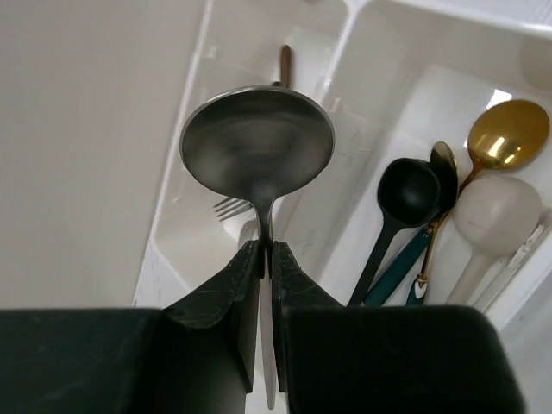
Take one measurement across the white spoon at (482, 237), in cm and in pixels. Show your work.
True size ~ 3.9 cm
Edge pixels: (453, 210), (503, 257)
Apparent size = sqrt((503 - 453)**2 + (257 - 210)**2) = 69 px
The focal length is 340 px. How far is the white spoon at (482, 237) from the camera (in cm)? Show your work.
Depth = focal length * true size / apparent size = 340 * 3.9 / 69 = 19.2 cm
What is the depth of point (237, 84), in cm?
32.4
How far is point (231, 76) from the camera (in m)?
0.31
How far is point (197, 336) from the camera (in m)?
0.04
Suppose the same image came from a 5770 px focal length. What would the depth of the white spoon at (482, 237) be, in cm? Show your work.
Depth = focal length * true size / apparent size = 5770 * 3.9 / 69 = 326.1 cm
